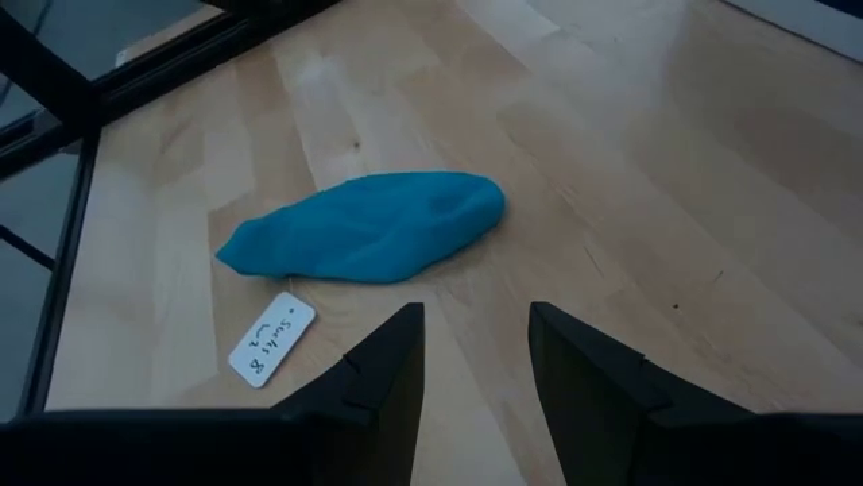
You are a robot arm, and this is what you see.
Which is narrower when measured in real life, the teal fabric garment located at [364, 234] or the small white handwritten paper tag?
small white handwritten paper tag
To head to the small white handwritten paper tag, should the teal fabric garment located at [364, 234] move down or up in the image?
down
